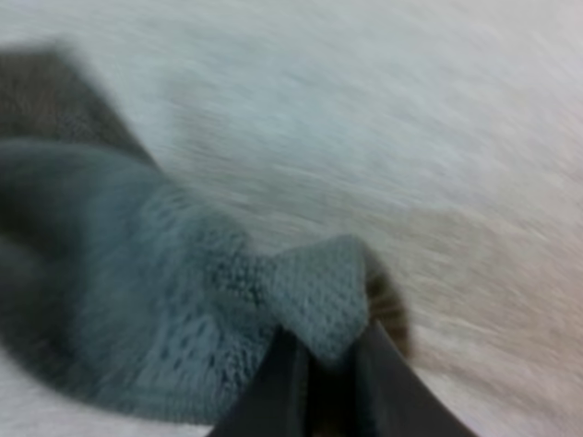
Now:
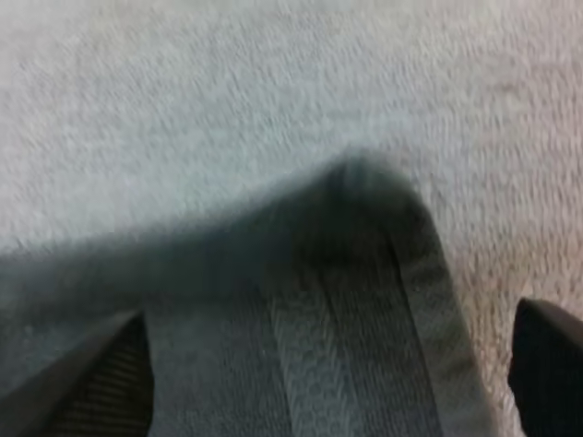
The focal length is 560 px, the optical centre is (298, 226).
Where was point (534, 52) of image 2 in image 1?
out of view
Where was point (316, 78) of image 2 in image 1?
out of view
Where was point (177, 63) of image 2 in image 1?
out of view
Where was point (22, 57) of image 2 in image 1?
out of view
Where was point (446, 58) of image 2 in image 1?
out of view
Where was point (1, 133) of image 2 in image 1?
out of view
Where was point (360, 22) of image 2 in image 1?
out of view
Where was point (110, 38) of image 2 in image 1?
out of view
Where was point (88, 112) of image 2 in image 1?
out of view
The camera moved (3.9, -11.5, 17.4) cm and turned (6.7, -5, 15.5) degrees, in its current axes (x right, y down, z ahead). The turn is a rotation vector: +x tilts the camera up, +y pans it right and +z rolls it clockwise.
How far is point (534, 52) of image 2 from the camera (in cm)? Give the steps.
Same point in image 1: out of view, so can't triangulate
Estimated depth ≈ 21.0 cm
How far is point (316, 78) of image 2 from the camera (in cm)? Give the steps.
Same point in image 1: out of view, so can't triangulate
Estimated depth ≈ 23.4 cm
